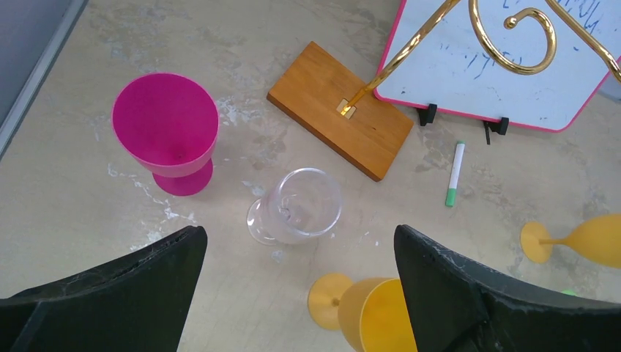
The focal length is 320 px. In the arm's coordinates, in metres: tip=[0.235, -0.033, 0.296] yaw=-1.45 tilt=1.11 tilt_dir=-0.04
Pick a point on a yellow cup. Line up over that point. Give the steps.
Yellow cup: pixel (373, 311)
Spot straight below the gripper: (241, 250)
Offset right in the image: about 0.139 m
Offset up in the image: about -0.066 m
Image right, in the arm's axes = (cos(yaw), sin(yaw)) = (cos(-1.45), sin(-1.45)) = (0.121, -0.993)
Image up, in the arm's axes = (-sin(yaw), cos(yaw)) = (0.993, 0.121)
Move = offset right * image right + offset up * image up = 0.139 * (0.121, -0.993) + (-0.066) * (0.993, 0.121) = (-0.049, -0.146) m
New position = tip + move = (0.235, -0.033) + (-0.049, -0.146) = (0.186, -0.179) m
Length of the move = sqrt((-0.049)^2 + (-0.146)^2) = 0.154 m
Lined up before moving (within 0.02 m)? 0.154 >= 0.02, so no
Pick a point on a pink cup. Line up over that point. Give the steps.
Pink cup: pixel (165, 129)
Spot straight below the gripper: (241, 250)
Offset right in the image: about -0.093 m
Offset up in the image: about 0.116 m
Image right, in the arm's axes = (cos(yaw), sin(yaw)) = (cos(-1.45), sin(-1.45)) = (0.121, -0.993)
Image up, in the arm's axes = (-sin(yaw), cos(yaw)) = (0.993, 0.121)
Move = offset right * image right + offset up * image up = -0.093 * (0.121, -0.993) + 0.116 * (0.993, 0.121) = (0.104, 0.106) m
New position = tip + move = (0.235, -0.033) + (0.104, 0.106) = (0.339, 0.073) m
Length of the move = sqrt(0.104^2 + 0.106^2) = 0.148 m
Lined up before moving (within 0.02 m)? 0.148 >= 0.02, so no
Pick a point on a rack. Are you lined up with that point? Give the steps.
Rack: pixel (340, 110)
Spot straight below the gripper: (241, 250)
Offset right in the image: about 0.133 m
Offset up in the image: about 0.209 m
Image right, in the arm's axes = (cos(yaw), sin(yaw)) = (cos(-1.45), sin(-1.45)) = (0.121, -0.993)
Image up, in the arm's axes = (-sin(yaw), cos(yaw)) = (0.993, 0.121)
Move = offset right * image right + offset up * image up = 0.133 * (0.121, -0.993) + 0.209 * (0.993, 0.121) = (0.224, -0.107) m
New position = tip + move = (0.235, -0.033) + (0.224, -0.107) = (0.459, -0.140) m
Length of the move = sqrt(0.224^2 + (-0.107)^2) = 0.248 m
Lined up (within 0.02 m)? 0.248 >= 0.02, so no
